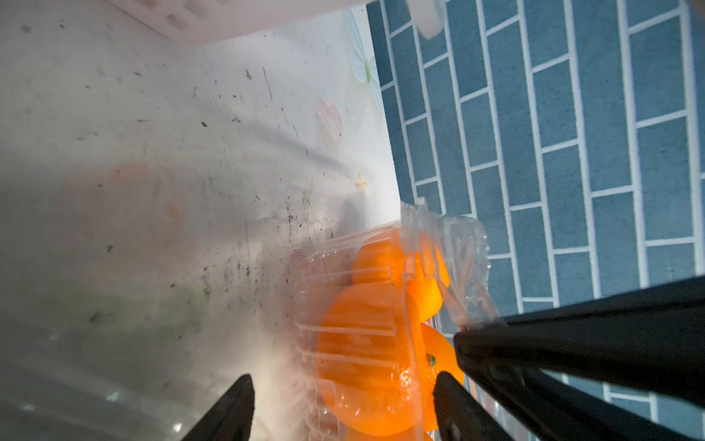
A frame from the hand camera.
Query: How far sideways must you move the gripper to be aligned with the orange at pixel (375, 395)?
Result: 13 millimeters to the right
